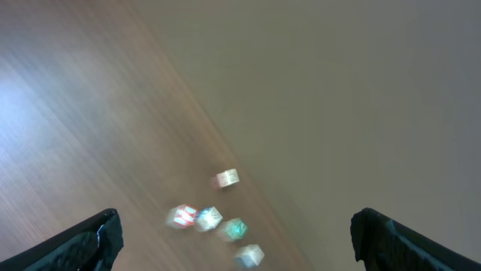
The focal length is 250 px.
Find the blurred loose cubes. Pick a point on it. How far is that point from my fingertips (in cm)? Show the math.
Where the fingertips would meet: at (239, 222), depth ≈ 9.5 cm
Blurred loose cubes: at (209, 218), depth ≈ 47.5 cm
Ahead = object depth − fingertip depth = 47.5 − 9.5 = 38.0 cm
Right of the fingertips ≈ -6.3 cm
Down from the fingertips ≈ 12.7 cm
Total distance = √(ahead² + right² + down²) = √(38.0² + (-6.3)² + 12.7²) = 40.6 cm
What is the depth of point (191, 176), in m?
0.517
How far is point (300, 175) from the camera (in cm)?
50.8
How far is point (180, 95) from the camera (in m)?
0.579
